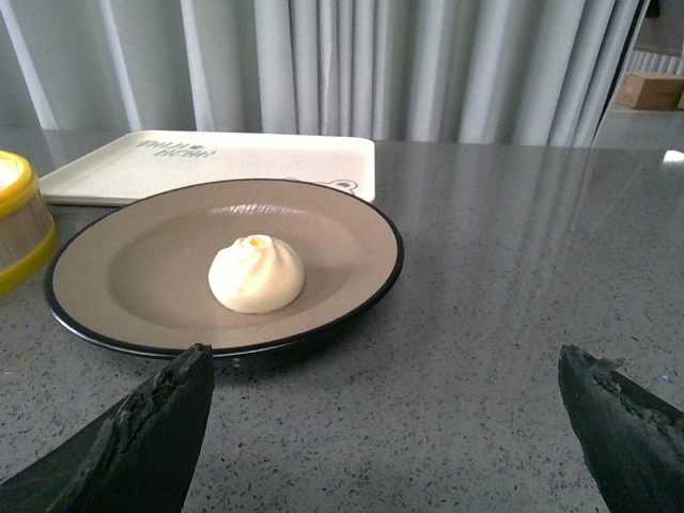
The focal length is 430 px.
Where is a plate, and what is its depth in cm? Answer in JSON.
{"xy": [126, 283], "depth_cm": 27.7}
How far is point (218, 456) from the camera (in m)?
0.200
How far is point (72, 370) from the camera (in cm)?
24.8
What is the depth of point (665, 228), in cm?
42.8
